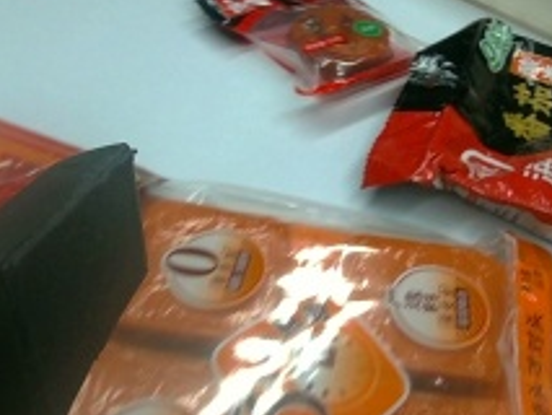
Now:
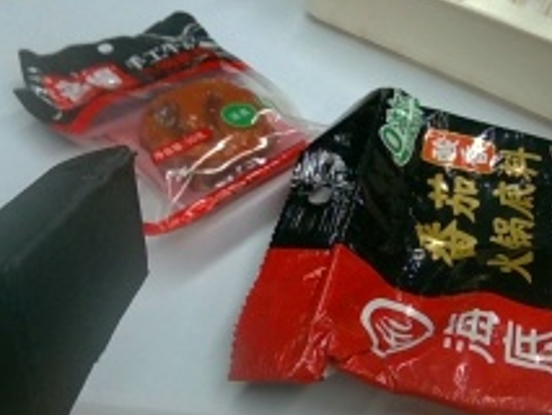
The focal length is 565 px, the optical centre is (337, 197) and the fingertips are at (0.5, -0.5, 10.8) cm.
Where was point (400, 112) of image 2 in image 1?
[496, 34]
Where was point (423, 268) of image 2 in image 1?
[507, 139]
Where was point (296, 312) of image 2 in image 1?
[416, 144]
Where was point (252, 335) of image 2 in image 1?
[383, 156]
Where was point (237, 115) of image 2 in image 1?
[366, 28]
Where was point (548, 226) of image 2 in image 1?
out of view
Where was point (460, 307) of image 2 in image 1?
[535, 158]
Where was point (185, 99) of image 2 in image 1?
[326, 15]
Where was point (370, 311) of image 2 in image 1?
[467, 155]
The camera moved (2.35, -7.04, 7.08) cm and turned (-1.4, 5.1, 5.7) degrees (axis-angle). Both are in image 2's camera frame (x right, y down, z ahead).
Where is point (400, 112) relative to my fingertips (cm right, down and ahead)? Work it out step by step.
Match in image 1: (496, 34)
Lens distortion: small
Without the rotation = (496, 34) rotated by (1.4, -5.1, -5.7) degrees = (427, 10)
Shift in y = 10 - 112 = -102 px
Pixels from centre = 10 - 197 = -187 px
Depth = (focal length * move down - pixels from centre * move ahead) / shift = (565 * (-7.04) - (-187) * 7.08) / (-102) = (-3977.6 - (-1323.96)) / (-102) = -2653.64 / (-102) = 26.0 cm
Right of the camera = (x - centre x) * depth / focal length = (400 - 337) * 26.0 / 565 = 2.9 cm
Down from the camera = (y - centre y) * depth / focal length = (112 - 197) * 26.0 / 565 = -3.9 cm
From the fingertips = (right, down, depth) - fingertips = (2.9, -3.9, 26.0) - (0.5, -0.5, 10.8) = (2.4, -3.4, 15.2) cm
If I closed now, would that point be between the fingertips? no
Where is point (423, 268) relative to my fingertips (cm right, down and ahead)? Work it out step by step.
Match in image 1: (507, 139)
Lens distortion: small
Without the rotation = (507, 139) rotated by (1.4, -5.1, -5.7) degrees = (447, 113)
Shift in y = 113 - 268 = -155 px
Pixels from centre = 113 - 197 = -84 px
Depth = (focal length * move down - pixels from centre * move ahead) / shift = (565 * (-7.04) - (-84) * 7.08) / (-155) = (-3977.6 - (-594.72)) / (-155) = -3382.88 / (-155) = 21.8 cm
Right of the camera = (x - centre x) * depth / focal length = (423 - 337) * 21.8 / 565 = 3.3 cm
Down from the camera = (y - centre y) * depth / focal length = (268 - 197) * 21.8 / 565 = 2.7 cm
From the fingertips = (right, down, depth) - fingertips = (3.3, 2.7, 21.8) - (0.5, -0.5, 10.8) = (2.8, 3.2, 11.0) cm
If I closed now, would that point be between the fingertips? no
